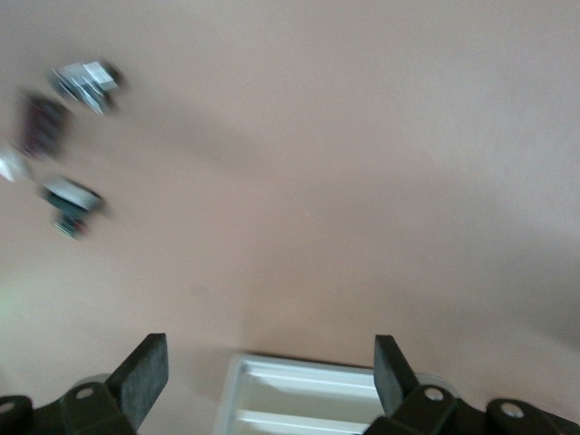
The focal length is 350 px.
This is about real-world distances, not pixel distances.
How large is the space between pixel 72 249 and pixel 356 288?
0.358 metres

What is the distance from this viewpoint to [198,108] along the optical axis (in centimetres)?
36.1

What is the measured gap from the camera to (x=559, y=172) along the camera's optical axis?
0.359m

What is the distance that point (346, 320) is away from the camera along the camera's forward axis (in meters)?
0.450

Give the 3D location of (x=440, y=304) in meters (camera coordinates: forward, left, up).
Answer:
(0.431, -0.182, -0.103)

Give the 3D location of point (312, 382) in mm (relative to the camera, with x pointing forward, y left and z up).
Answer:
(462, -26, -213)

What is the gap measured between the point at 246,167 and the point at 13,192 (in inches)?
11.27

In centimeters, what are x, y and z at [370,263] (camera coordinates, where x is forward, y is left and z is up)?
(41.5, -9.1, -4.9)

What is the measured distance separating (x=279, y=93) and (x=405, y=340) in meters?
0.341

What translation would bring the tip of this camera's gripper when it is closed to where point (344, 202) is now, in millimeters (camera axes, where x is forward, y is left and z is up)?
(225, -68, 83)

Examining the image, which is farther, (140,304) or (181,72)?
(140,304)

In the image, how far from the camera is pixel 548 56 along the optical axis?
320mm

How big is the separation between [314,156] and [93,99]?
9.04 inches

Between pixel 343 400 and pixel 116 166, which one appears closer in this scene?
pixel 116 166

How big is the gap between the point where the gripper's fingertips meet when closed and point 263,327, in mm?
311

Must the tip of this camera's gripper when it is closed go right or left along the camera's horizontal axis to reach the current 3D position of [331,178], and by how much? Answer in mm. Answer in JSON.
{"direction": "right", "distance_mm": 52}

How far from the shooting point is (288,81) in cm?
34.4

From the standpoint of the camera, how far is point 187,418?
0.544 meters

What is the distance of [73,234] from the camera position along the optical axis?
1.366 ft

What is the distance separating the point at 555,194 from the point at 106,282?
1.768ft

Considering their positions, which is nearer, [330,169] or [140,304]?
[330,169]

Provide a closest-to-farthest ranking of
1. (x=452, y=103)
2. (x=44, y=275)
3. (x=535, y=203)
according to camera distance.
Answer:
1. (x=452, y=103)
2. (x=535, y=203)
3. (x=44, y=275)

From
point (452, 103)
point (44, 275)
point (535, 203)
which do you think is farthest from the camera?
point (44, 275)

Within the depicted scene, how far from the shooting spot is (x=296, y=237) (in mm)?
410

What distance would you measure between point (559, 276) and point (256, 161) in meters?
0.373

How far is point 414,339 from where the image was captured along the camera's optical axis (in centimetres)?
45.4

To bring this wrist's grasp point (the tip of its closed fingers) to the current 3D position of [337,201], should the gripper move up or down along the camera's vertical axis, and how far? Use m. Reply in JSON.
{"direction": "up", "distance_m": 0.084}
